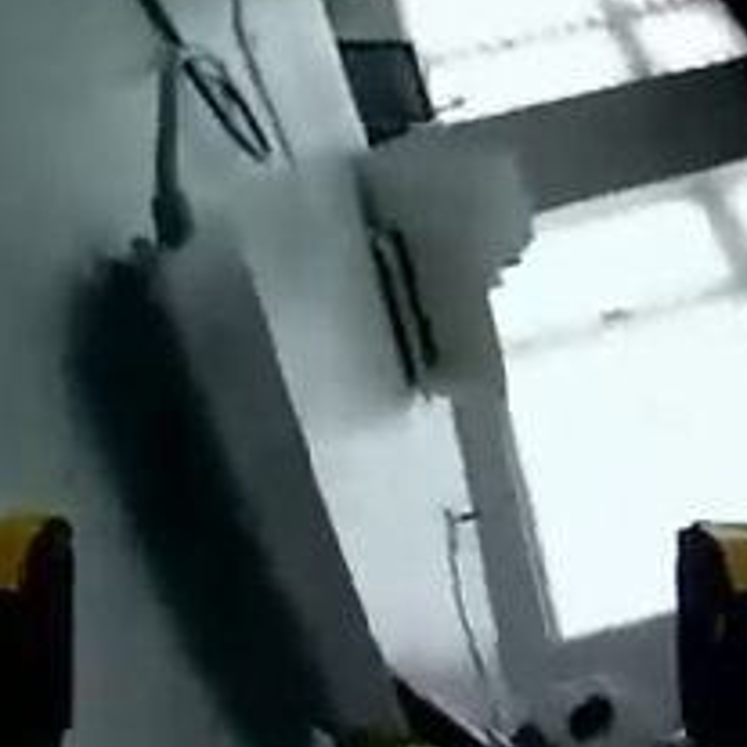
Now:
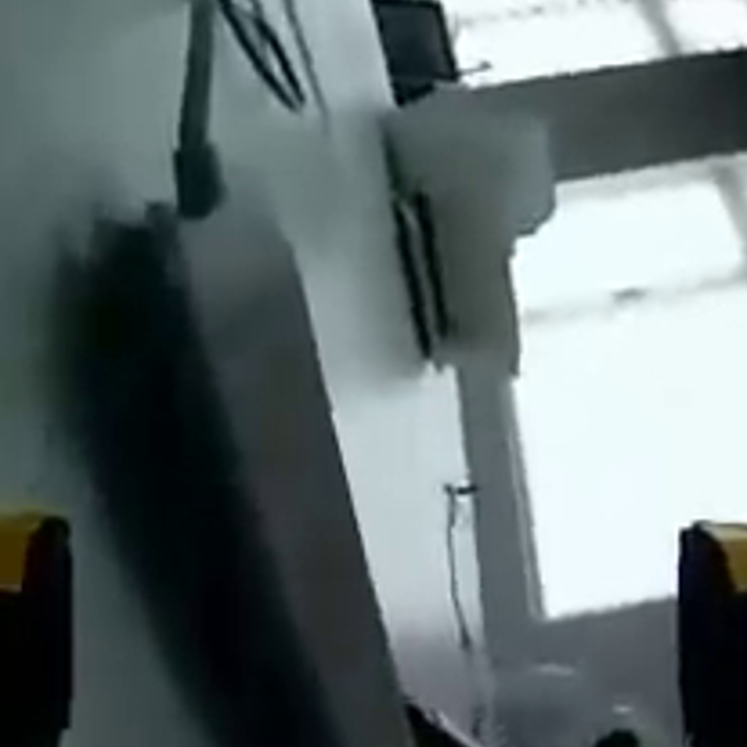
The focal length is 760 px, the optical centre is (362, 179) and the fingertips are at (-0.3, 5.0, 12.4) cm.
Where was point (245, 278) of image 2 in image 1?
[216, 299]
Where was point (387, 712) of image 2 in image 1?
[375, 687]
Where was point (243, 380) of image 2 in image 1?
[222, 391]
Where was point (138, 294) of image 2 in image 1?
[132, 320]
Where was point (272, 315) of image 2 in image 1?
[242, 331]
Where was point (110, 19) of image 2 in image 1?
[89, 81]
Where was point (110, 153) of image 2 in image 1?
[96, 199]
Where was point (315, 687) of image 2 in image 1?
[313, 677]
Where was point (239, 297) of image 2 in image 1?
[214, 316]
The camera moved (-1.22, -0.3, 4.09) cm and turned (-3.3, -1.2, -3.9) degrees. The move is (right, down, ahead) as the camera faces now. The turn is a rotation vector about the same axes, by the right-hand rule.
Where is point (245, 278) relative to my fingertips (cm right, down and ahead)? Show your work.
In image 1: (216, 299)
Lens distortion: small
Without the rotation = (216, 299) rotated by (3.3, 1.2, 3.9) degrees = (227, 245)
Shift in y = 245 - 278 = -33 px
Pixels from centre = 245 - 179 = 66 px
Depth = (focal length * move down - pixels from centre * move ahead) / shift = (760 * (-0.3) - 66 * 4.09) / (-33) = (-228 - 269.94) / (-33) = -497.94 / (-33) = 15.1 cm
Right of the camera = (x - centre x) * depth / focal length = (245 - 362) * 15.1 / 760 = -2.3 cm
Down from the camera = (y - centre y) * depth / focal length = (278 - 179) * 15.1 / 760 = 2.0 cm
Offset = (right, down, depth) - fingertips = (-2.3, 2.0, 15.1) - (-0.3, 5.0, 12.4) = (-2.0, -3.0, 2.7) cm
Is that point where the fingertips would close? no
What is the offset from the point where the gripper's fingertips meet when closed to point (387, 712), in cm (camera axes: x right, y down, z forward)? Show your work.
In image 1: (375, 687)
Lens distortion: too large to triangulate
Depth ≈ 17.6 cm
Right of the camera ≈ 0.7 cm
Down from the camera ≈ 15.1 cm
Offset = (right, down, depth) - fingertips = (0.7, 15.1, 17.6) - (-0.3, 5.0, 12.4) = (1.0, 10.1, 5.2) cm
Is that point where the fingertips would close? no
